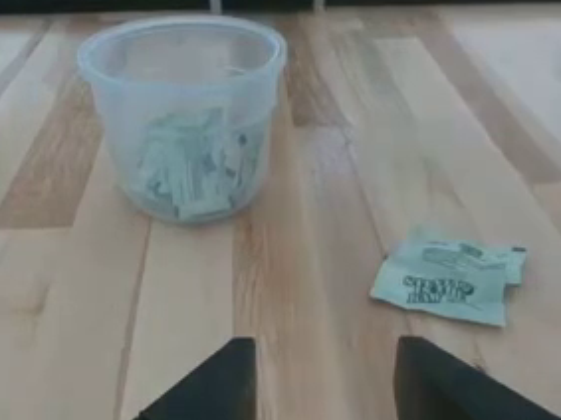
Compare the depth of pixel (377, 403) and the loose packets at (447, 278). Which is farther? The loose packets at (447, 278), it's more distant.
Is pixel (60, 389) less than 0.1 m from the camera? No
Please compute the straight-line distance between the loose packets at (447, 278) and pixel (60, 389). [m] Best guess: 0.18 m.
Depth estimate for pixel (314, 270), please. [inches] That's 13 in.
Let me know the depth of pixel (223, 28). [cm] Somewhere near 37 cm.
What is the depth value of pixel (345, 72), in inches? Roughly 21 in from the viewpoint.
